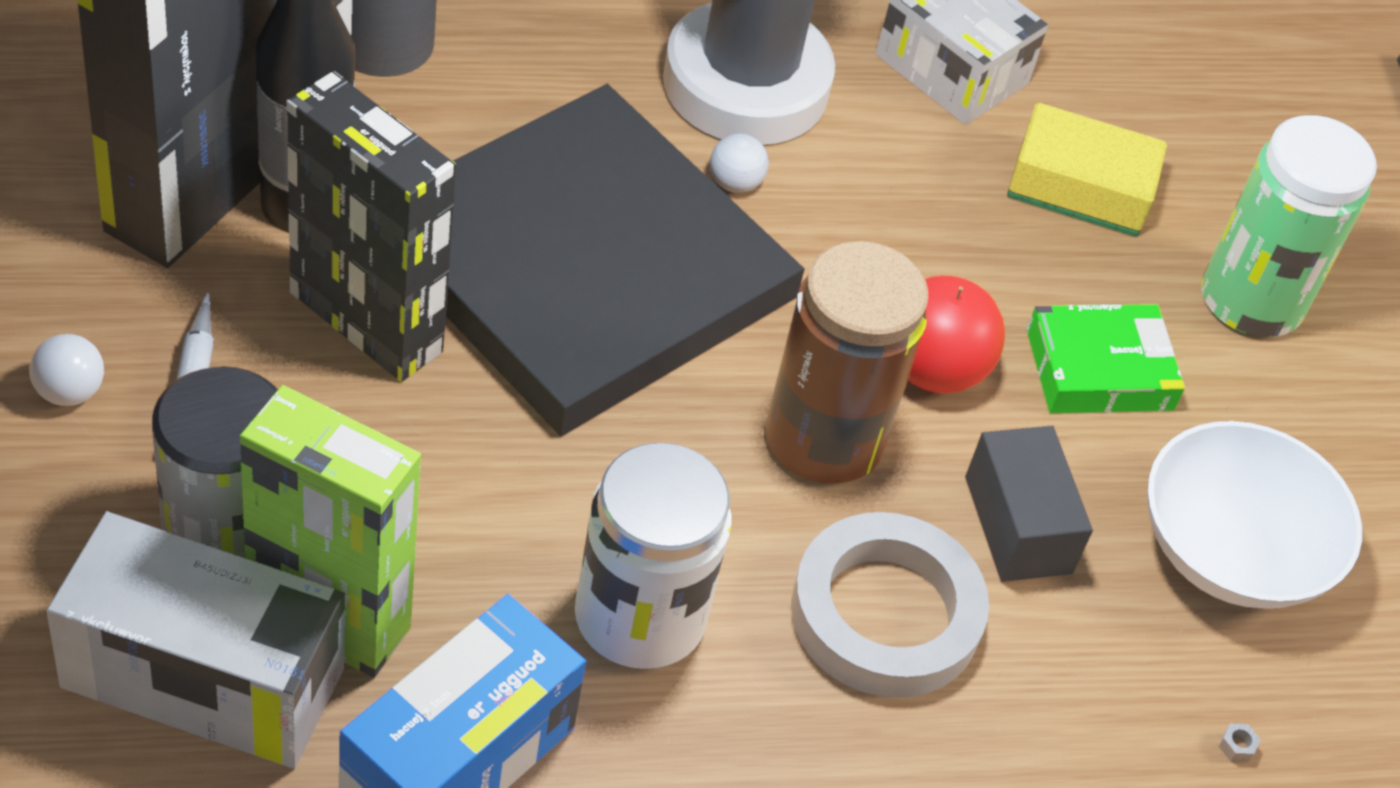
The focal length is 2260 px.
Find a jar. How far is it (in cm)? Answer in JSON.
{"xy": [652, 555], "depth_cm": 120.8}
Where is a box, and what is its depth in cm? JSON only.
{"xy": [1028, 503], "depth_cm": 134.8}
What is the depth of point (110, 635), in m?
1.180
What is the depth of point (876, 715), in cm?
130.0
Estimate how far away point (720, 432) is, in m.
1.412
